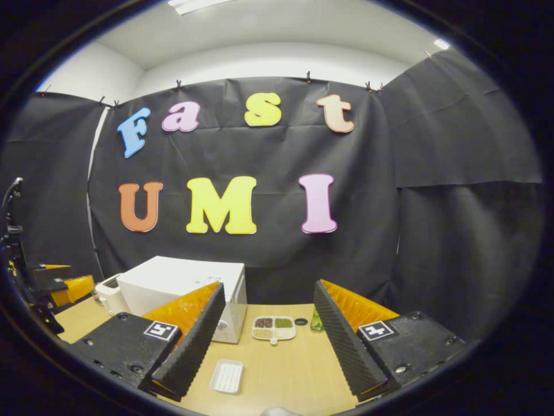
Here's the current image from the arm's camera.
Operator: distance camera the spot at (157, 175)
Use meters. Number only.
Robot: 0.835
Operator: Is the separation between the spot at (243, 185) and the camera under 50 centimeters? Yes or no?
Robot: No
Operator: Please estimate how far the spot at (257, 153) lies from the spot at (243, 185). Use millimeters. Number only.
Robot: 192
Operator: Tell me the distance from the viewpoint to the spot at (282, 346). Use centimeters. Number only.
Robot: 42.9
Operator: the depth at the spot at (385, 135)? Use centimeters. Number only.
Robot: 83.4
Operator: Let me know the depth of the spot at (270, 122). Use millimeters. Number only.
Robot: 866
